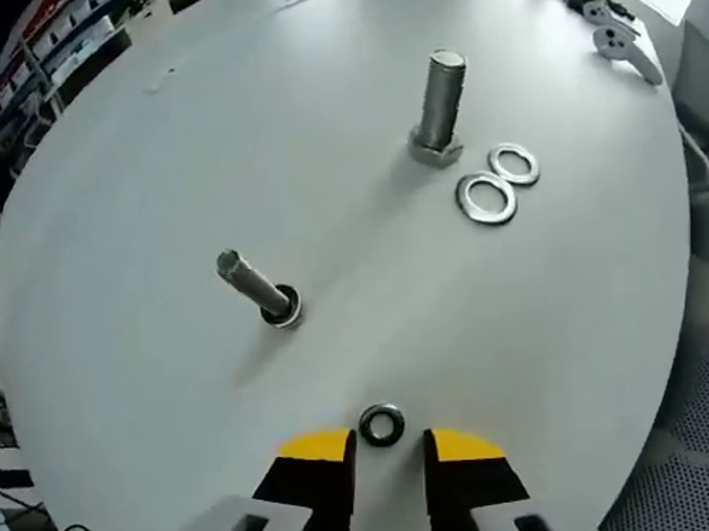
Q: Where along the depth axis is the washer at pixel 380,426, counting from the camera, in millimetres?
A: 125 millimetres
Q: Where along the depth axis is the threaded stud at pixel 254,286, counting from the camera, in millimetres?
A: 96 millimetres
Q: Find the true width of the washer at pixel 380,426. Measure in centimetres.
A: 2.0 centimetres
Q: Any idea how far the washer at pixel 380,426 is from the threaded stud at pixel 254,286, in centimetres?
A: 7.9 centimetres
